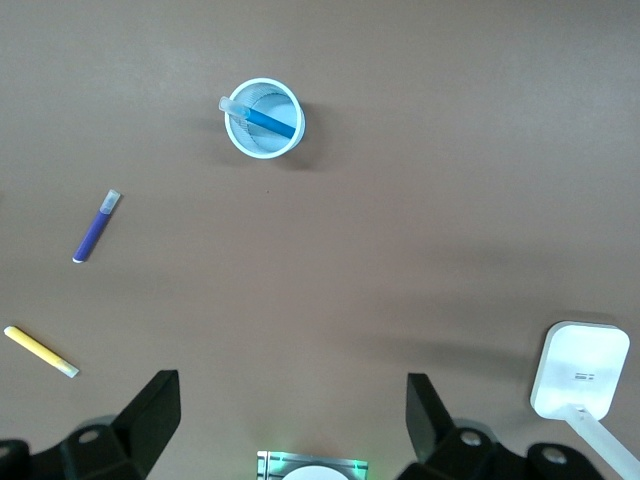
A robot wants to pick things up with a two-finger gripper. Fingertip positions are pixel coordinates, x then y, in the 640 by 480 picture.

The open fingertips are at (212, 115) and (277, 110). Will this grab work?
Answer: Yes

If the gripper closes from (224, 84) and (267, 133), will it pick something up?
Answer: Yes

